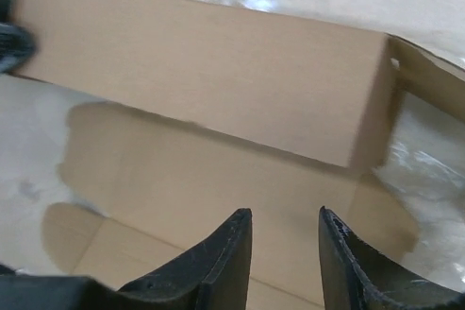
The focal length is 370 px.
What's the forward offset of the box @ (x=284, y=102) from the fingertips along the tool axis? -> 2.3 cm
